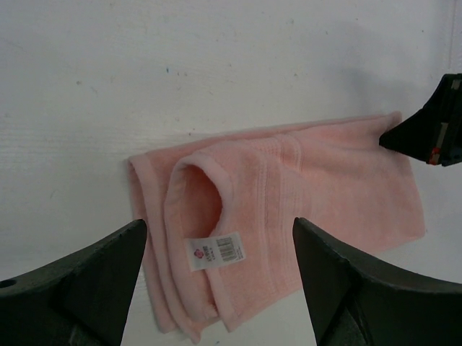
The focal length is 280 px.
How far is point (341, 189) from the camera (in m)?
0.350
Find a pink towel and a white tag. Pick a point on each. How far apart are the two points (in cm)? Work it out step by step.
Pink towel: at (246, 183), depth ≈ 26.1 cm
White tag: at (224, 250), depth ≈ 25.7 cm
Offset in the image plane ≈ 6.5 cm
Depth offset = 26.1 − 25.7 = 0.4 cm
Straight-line distance = √(offset in the image plane² + depth offset²) = √(6.5² + 0.4²) = 6.5 cm
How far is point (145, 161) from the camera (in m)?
0.249
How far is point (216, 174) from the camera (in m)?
0.238
